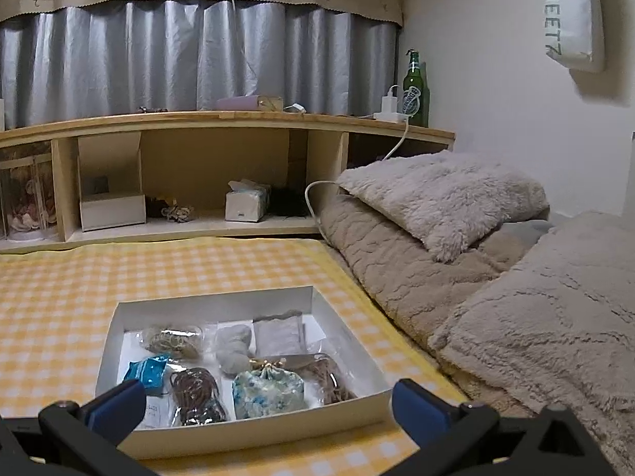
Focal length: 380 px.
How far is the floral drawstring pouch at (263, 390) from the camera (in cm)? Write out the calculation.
Actual size ≈ 7.9 cm
Opposite edges: (233, 396), (304, 383)
Apparent size = √((304 − 233)² + (396 − 383)²) = 72 px
Distance from the camera = focal length × actual size ÷ apparent size = 380 × 7.9 ÷ 72 = 41.7 cm
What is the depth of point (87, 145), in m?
0.816
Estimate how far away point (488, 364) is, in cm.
41.4
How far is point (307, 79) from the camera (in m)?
1.099
